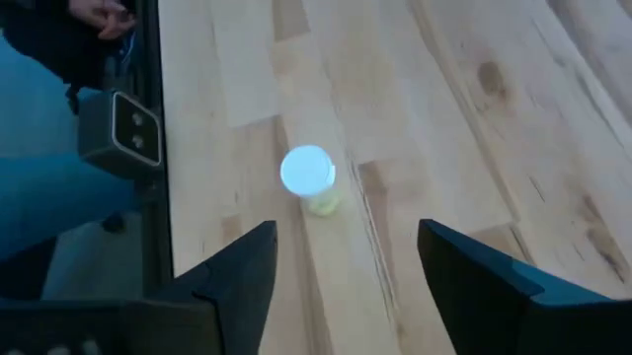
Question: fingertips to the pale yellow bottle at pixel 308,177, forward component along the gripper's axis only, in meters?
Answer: 0.054 meters

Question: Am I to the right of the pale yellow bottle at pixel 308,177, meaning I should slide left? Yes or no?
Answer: yes

